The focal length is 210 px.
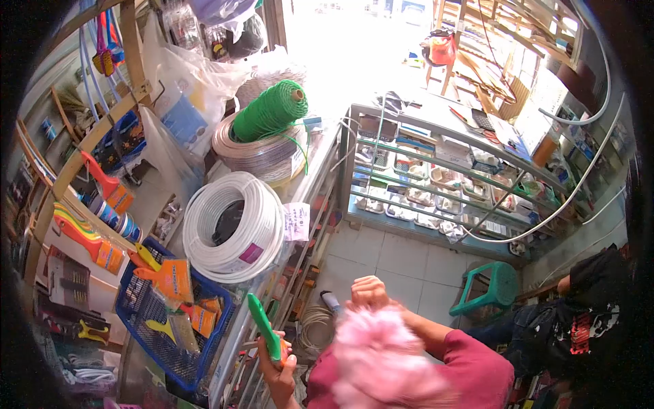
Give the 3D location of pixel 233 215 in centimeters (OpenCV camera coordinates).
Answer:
(-20.9, 2.3, 44.5)

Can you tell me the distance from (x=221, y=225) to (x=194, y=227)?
6.8 cm

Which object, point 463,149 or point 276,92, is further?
point 463,149

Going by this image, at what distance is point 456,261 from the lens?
1321mm

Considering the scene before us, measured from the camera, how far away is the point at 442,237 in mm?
1462

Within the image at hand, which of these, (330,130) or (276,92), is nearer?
(276,92)

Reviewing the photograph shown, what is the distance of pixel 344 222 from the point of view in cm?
162.3

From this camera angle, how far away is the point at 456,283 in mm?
1298

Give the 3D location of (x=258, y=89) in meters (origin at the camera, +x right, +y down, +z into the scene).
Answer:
(-0.236, -0.410, 0.633)

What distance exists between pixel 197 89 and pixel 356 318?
637 millimetres

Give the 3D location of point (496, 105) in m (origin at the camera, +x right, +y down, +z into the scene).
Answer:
(3.183, -1.842, 2.536)

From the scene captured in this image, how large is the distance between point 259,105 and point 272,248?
33.4 cm

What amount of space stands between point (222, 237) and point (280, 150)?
25.1 cm

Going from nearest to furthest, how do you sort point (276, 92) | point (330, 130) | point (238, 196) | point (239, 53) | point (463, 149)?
point (276, 92) → point (238, 196) → point (239, 53) → point (330, 130) → point (463, 149)

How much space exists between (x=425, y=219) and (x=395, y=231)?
26.3 centimetres

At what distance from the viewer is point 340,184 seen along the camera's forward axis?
1.236m

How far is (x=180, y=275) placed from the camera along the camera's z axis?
0.363 m

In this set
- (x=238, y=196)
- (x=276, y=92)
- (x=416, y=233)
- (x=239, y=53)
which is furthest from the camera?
(x=416, y=233)

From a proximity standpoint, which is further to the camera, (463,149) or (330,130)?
(463,149)

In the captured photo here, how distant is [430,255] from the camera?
140.5 cm

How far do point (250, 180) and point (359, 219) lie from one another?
4.074 feet

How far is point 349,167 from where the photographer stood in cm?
115.8

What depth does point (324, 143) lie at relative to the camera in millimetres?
722
